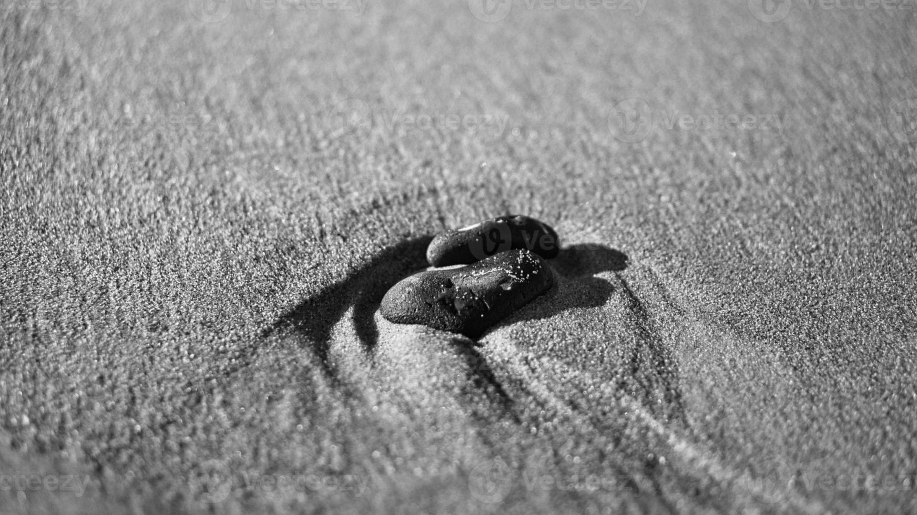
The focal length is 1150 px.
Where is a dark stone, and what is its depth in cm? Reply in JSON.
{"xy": [469, 293], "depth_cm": 27.3}
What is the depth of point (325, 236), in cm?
30.1
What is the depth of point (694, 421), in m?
0.254
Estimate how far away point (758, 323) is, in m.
0.279
